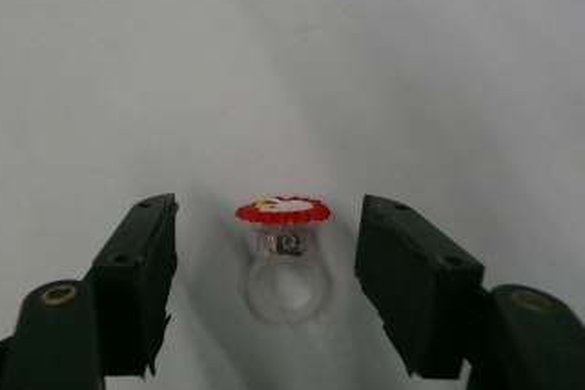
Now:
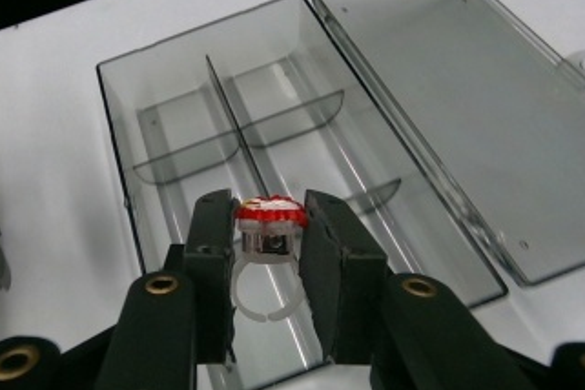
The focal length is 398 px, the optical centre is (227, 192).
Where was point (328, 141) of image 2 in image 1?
out of view
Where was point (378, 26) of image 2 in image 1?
out of view
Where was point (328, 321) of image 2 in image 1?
on the gripper
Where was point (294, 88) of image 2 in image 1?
out of view
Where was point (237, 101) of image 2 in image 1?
out of view
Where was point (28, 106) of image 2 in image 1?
out of view
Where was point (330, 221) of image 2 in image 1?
on the gripper
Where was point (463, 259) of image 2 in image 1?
out of view
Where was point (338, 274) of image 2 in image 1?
on the gripper
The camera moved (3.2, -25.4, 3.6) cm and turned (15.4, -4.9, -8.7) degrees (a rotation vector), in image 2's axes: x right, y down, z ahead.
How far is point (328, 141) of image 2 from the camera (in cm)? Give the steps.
Match in image 1: out of view, so can't triangulate
Depth ~ 22.6 cm
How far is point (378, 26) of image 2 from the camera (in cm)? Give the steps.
Match in image 1: out of view, so can't triangulate
Depth ~ 25.0 cm
